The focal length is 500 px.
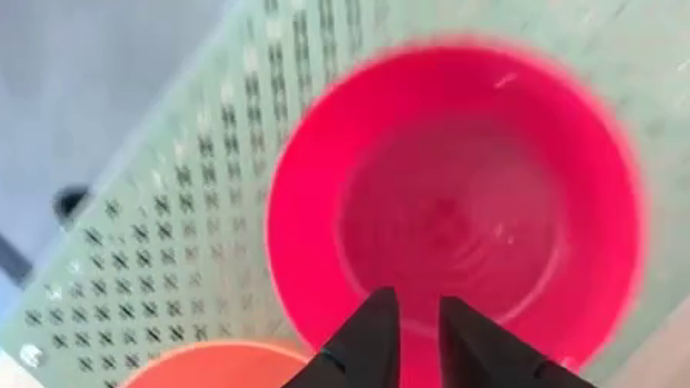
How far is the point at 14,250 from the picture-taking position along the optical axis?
4.478 feet

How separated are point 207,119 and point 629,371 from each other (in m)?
0.302

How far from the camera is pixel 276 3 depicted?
212 mm

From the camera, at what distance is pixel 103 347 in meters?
0.224

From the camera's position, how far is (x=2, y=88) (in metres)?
1.391

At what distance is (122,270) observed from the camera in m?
0.223

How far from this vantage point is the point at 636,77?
1.032 ft

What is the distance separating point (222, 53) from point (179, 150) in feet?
0.147

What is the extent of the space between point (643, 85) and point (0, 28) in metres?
1.590

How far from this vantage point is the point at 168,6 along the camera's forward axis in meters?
1.294

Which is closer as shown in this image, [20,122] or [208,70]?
[208,70]

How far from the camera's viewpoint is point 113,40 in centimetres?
132.6

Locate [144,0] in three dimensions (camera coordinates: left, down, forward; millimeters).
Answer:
(501, -482, 1311)

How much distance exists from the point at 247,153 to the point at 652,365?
29.1cm

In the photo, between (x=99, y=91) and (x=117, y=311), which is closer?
(x=117, y=311)

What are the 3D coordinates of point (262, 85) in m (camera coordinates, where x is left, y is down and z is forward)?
(0.034, -0.045, 0.213)

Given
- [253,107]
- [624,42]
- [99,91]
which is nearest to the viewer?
[253,107]

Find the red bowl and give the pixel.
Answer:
(462, 211)
